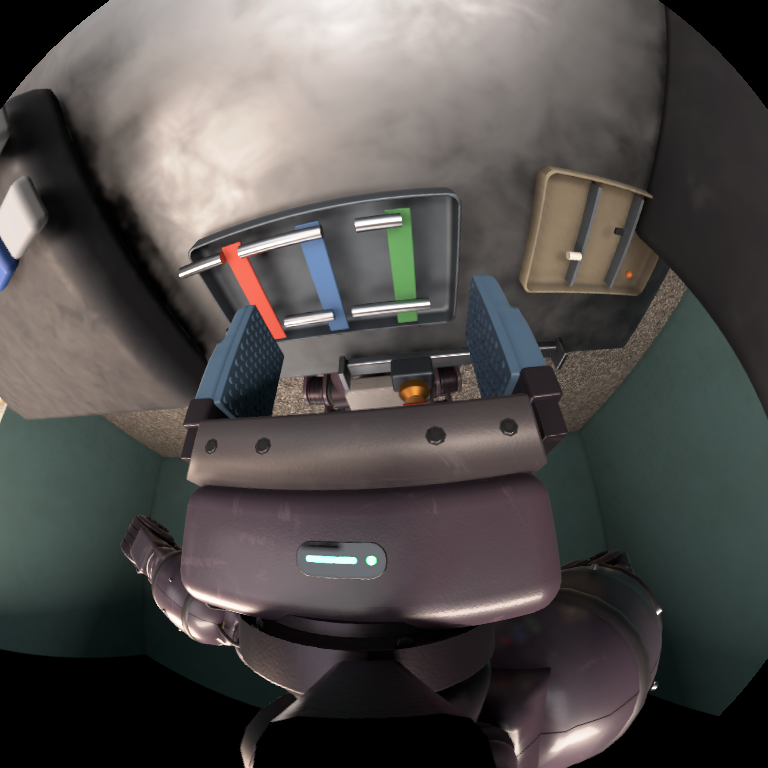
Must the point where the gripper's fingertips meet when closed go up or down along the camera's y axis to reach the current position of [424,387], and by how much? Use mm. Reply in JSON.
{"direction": "down", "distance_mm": 34}

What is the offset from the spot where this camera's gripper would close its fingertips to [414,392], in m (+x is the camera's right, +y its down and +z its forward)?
(0.042, 0.040, 0.185)

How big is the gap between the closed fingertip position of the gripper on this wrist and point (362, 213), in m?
0.135

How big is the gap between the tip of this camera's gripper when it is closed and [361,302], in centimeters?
16.8

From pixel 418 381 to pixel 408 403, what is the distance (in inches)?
1.07

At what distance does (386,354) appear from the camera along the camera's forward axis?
1.182 ft

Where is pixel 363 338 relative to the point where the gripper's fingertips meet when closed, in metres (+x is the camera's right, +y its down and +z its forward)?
(-0.016, -0.024, 0.207)

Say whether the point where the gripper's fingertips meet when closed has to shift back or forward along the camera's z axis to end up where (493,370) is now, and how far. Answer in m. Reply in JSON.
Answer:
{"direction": "back", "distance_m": 0.032}

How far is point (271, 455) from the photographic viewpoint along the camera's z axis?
66 mm

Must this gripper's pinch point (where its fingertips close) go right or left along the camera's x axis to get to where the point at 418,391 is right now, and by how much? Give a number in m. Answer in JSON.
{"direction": "right", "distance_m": 0.047}

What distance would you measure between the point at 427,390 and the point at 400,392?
31 millimetres

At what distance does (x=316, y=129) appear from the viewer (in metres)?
0.144

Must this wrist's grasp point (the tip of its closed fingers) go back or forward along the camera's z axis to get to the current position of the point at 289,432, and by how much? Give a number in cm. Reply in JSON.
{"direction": "back", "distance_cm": 5.9}

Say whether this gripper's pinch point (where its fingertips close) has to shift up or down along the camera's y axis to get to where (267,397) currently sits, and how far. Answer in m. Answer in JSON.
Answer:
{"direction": "down", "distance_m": 0.036}

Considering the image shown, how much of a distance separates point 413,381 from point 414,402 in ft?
0.082

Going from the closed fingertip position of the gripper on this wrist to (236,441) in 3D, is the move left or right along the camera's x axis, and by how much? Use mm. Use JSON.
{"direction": "left", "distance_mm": 31}

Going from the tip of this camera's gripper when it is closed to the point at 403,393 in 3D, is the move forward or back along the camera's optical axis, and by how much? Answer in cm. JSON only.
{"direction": "forward", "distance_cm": 19.1}

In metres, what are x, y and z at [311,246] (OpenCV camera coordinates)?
(-0.059, -0.111, 0.206)

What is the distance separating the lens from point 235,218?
197 mm

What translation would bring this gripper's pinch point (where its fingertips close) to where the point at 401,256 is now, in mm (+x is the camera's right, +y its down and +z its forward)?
(23, -75, 91)
